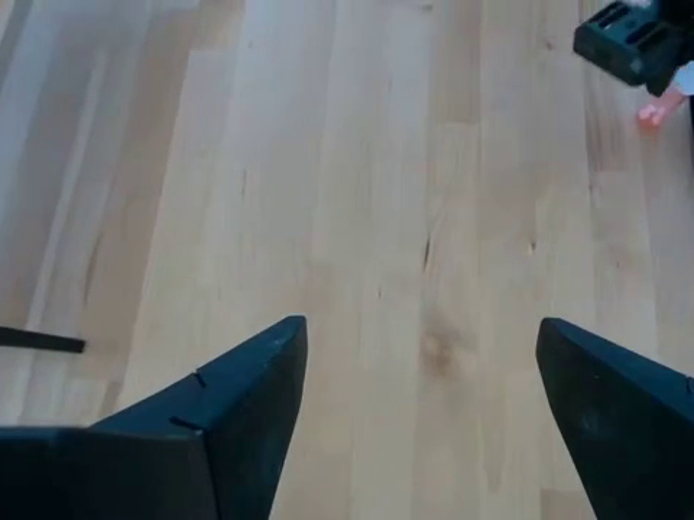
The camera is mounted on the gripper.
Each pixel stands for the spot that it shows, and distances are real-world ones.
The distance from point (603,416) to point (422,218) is 330 mm.
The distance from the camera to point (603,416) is 77 mm.
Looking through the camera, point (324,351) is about 379 mm away.
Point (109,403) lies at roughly 386 mm from the camera.
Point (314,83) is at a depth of 450 mm.
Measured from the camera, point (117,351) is 397 mm away.
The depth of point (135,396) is 386 mm.
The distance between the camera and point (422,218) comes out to 400 mm.
